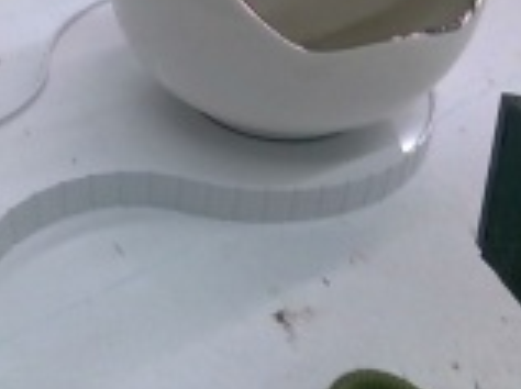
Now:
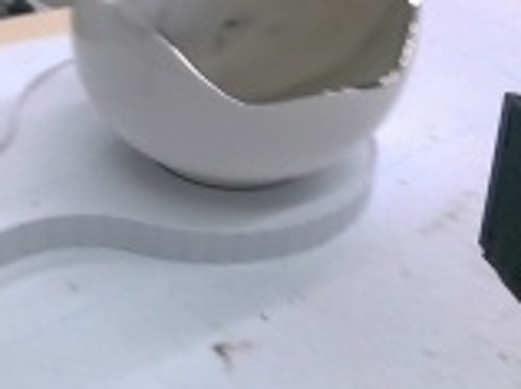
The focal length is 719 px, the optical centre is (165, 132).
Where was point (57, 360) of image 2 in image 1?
[107, 331]
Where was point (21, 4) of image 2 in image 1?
out of view
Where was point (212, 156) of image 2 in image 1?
[268, 108]
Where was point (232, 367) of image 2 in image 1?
[295, 337]
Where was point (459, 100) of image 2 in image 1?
[516, 40]
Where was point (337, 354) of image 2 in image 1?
[407, 321]
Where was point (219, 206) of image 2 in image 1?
[271, 160]
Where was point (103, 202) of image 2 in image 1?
[147, 158]
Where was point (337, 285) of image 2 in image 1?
[401, 244]
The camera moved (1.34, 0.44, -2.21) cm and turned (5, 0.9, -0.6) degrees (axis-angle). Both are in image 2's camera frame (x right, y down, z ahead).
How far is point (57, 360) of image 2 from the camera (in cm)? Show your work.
Match in image 1: (107, 331)
Lens distortion: small
Corrected for the turn = (107, 331) rotated by (-5, -0.9, 0.6) degrees = (91, 400)
Disparity in y = 400 − 360 = 40 px
Pixels from centre = 400 − 132 = 268 px
Depth = (focal length × move down − pixels from centre × move ahead) / disparity = (719 × 0.44 − 268 × (-2.21)) / 40 = (316.36 − (-592.28)) / 40 = 908.64 / 40 = 22.7 cm
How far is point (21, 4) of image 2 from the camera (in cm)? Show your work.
Match in image 1: out of view, so can't triangulate
Estimated depth ≈ 128.6 cm
